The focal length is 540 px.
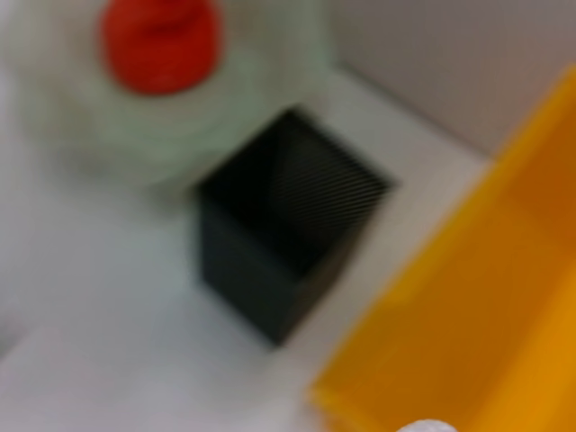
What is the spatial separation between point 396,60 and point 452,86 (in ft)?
0.153

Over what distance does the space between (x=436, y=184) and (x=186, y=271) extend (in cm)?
18.9

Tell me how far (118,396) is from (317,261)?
14.2 centimetres

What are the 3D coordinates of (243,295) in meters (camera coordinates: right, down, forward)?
(-0.029, 0.045, 0.311)

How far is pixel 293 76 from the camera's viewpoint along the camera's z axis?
40.1 centimetres

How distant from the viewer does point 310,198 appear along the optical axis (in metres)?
0.330

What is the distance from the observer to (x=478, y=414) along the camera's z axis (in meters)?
0.325

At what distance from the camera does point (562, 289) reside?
370 mm

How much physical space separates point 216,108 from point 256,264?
16.6 cm

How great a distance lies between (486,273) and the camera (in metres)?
0.366

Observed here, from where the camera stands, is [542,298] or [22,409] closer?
[22,409]

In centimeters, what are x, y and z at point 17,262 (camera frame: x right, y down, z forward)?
(-17.1, 2.8, 34.0)

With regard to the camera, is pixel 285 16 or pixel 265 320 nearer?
pixel 265 320

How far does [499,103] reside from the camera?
1.257 ft

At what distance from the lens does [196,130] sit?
0.388 m

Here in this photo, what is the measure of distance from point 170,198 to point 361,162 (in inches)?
5.84

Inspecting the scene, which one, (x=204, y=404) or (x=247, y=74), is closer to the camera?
(x=204, y=404)

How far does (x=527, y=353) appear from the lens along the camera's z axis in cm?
34.6

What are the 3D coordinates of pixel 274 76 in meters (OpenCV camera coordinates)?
(-0.014, -0.105, 0.408)

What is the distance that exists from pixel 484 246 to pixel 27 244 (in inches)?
11.79

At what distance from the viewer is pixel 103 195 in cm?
36.7
